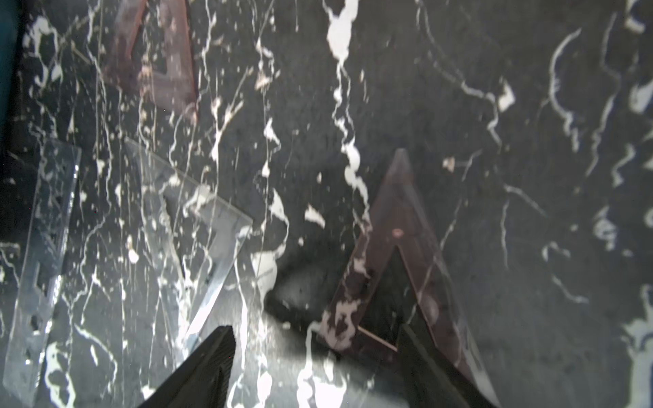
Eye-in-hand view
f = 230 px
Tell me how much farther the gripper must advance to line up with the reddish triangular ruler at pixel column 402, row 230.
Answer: about 23 millimetres
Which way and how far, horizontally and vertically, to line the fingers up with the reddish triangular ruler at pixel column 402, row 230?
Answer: 32 millimetres right, then 35 millimetres up
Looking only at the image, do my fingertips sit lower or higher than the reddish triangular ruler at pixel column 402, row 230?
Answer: lower
